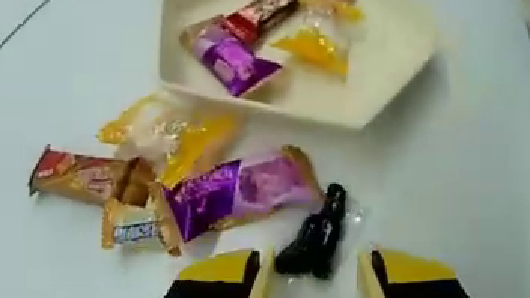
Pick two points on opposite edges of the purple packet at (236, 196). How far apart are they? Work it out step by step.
Real span ≈ 2.9 cm
Endpoints: (227, 163), (244, 221)
Span in pixels = √((244 - 227)² + (221 - 163)²) = 60 px
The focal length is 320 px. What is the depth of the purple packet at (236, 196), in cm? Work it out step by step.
Depth = focal length · real span / span in pixels = 320 · 2.9 / 60 = 15.5 cm
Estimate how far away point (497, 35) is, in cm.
28.9
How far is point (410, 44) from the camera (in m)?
0.238
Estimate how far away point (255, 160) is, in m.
0.159
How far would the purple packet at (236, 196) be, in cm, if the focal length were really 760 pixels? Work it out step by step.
Depth = focal length · real span / span in pixels = 760 · 2.9 / 60 = 36.7 cm
